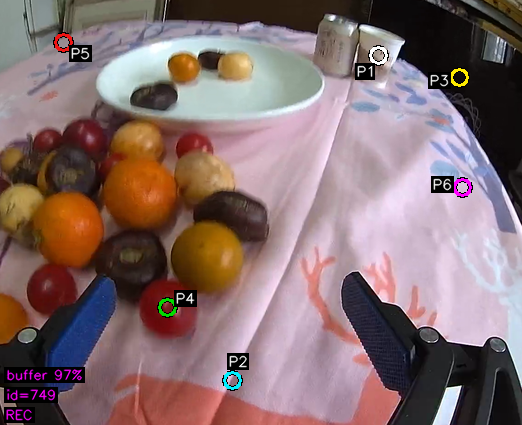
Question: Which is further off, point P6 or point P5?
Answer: point P5

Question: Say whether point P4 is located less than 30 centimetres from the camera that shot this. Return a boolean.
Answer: true

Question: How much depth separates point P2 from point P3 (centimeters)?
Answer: 74.5

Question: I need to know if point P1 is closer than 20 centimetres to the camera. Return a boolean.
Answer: false

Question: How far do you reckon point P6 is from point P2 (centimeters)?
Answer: 26.0

